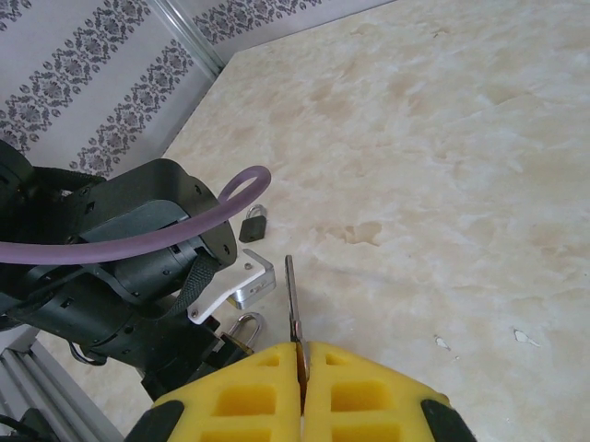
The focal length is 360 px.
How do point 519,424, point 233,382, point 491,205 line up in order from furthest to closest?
point 491,205 → point 519,424 → point 233,382

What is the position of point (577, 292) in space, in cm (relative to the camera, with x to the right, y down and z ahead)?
(18.6, 4.4, 23.6)

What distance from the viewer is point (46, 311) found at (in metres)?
0.186

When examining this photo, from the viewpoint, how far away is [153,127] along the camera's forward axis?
805 millimetres

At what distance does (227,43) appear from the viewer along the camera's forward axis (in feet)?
2.710

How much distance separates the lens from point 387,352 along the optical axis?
0.281m

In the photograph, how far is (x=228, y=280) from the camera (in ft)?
0.888

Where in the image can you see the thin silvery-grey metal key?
(292, 299)

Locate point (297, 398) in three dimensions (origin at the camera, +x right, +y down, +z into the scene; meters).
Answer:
(0.000, 0.032, 0.066)

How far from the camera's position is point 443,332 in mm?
267

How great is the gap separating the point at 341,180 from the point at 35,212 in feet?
0.977

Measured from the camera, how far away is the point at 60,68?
0.659m

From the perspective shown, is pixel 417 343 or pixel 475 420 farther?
pixel 417 343

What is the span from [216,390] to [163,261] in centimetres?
12.9

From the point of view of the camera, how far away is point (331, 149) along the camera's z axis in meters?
0.456

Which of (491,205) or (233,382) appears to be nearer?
(233,382)

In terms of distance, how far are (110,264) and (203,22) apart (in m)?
0.783

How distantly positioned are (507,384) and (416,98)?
316mm
